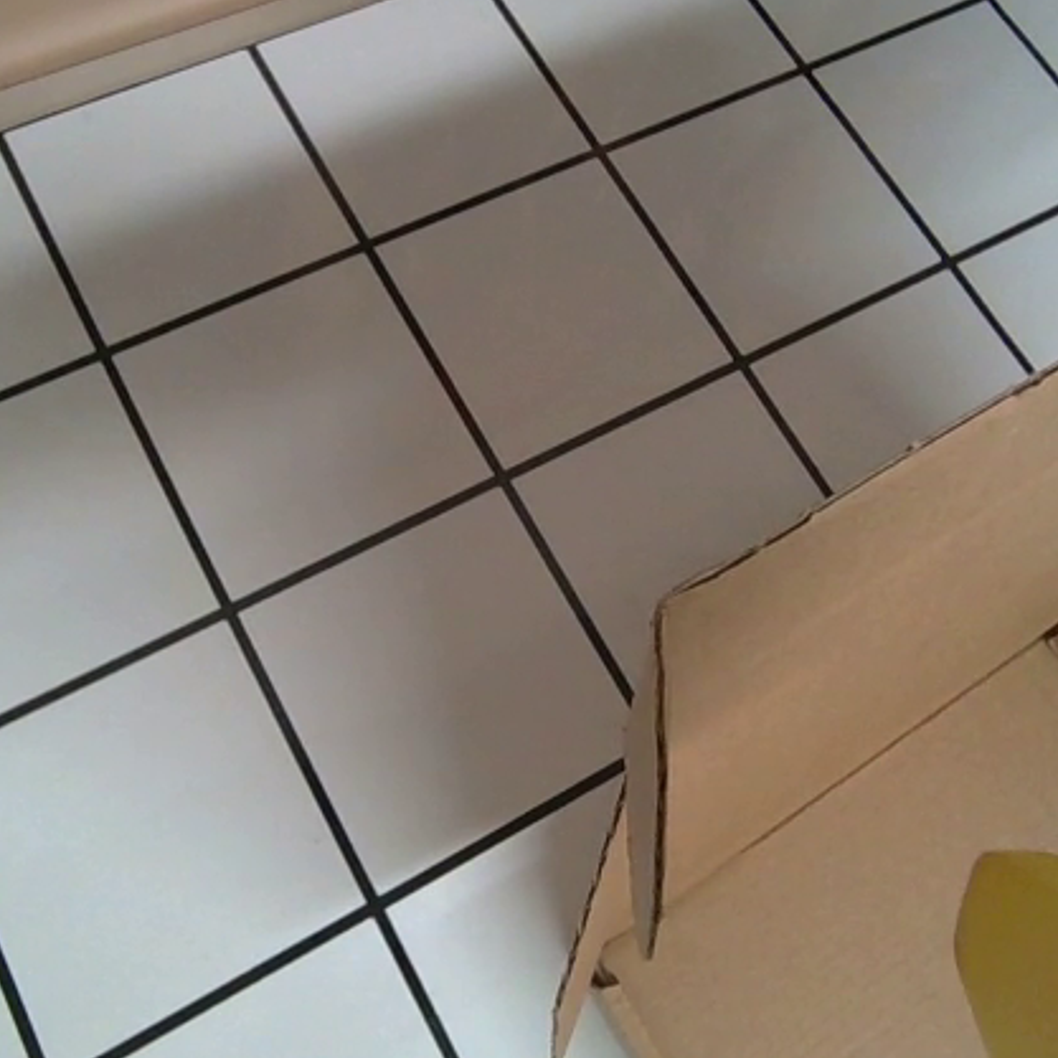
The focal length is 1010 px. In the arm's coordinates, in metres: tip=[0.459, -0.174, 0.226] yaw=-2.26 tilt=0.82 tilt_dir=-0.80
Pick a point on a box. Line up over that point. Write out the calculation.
Box: pixel (947, 731)
Where the gripper would land: (376, 903)
Gap right in the image ≈ 0.185 m
Gap up in the image ≈ 0.052 m
Image right, in the arm's axes = (cos(yaw), sin(yaw)) = (cos(-2.26), sin(-2.26)) = (-0.636, -0.772)
Image up, in the arm's axes = (-sin(yaw), cos(yaw)) = (0.772, -0.636)
Move = gap right × image right + gap up × image up = 0.185 × (-0.636, -0.772) + 0.052 × (0.772, -0.636) = (-0.078, -0.176) m
Target = tip + move = (0.459, -0.174) + (-0.078, -0.176) = (0.381, -0.350) m
Distance to move = √((-0.078)² + (-0.176)²) = 0.193 m
Lined up before the move (within 0.02 m)? 0.193 ≥ 0.02, so no
